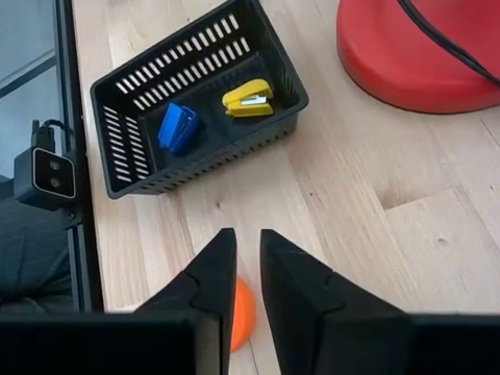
[request] If the small blue stapler near (180, 126) were removed, would the number of items to the left of the gripper, from the camera's view, go down?
[reply] yes
[request] If the basket near (126, 156) were shoved to the left across the picture, would it head toward the edge or the middle?
[reply] the edge
